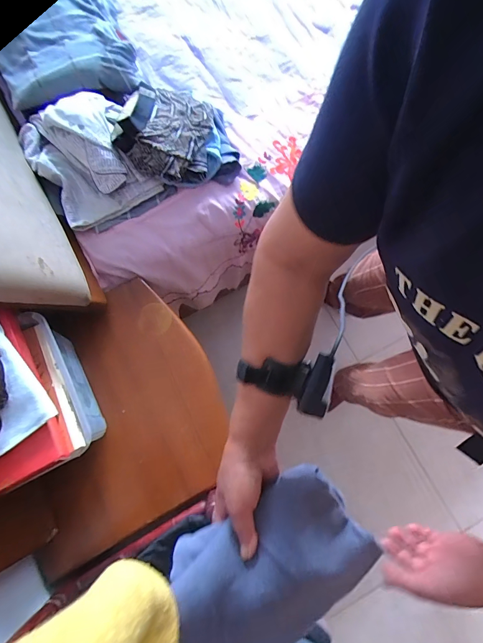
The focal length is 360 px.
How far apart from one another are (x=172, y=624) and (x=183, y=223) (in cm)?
66.6

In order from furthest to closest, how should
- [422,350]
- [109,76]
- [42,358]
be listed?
[109,76], [42,358], [422,350]

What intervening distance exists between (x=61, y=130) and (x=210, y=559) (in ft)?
2.63

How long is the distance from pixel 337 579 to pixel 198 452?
0.33m

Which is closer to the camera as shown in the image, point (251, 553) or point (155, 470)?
point (251, 553)

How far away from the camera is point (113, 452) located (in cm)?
68.9

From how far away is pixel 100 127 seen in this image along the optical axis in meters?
0.71

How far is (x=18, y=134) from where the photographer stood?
31.12 inches

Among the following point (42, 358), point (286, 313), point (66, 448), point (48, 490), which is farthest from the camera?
point (48, 490)

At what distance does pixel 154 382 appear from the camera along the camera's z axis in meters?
0.71

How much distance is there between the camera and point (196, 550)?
1.327ft

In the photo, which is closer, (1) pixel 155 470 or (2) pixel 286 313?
(2) pixel 286 313

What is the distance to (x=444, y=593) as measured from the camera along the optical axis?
1.300 feet

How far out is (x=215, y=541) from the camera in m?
0.40

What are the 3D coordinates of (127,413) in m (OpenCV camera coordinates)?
(-0.223, 0.179, 0.698)

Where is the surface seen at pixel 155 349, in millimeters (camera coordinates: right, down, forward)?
(-174, 57, 723)

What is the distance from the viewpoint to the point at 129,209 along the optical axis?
0.75 meters

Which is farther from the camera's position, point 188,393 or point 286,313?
point 188,393

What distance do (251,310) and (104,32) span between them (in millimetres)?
866

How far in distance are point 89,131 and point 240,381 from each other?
61.1 cm

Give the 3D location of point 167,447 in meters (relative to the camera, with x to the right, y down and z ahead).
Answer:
(-0.140, 0.240, 0.680)

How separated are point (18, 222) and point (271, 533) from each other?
0.60m

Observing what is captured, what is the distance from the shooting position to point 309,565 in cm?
39.5
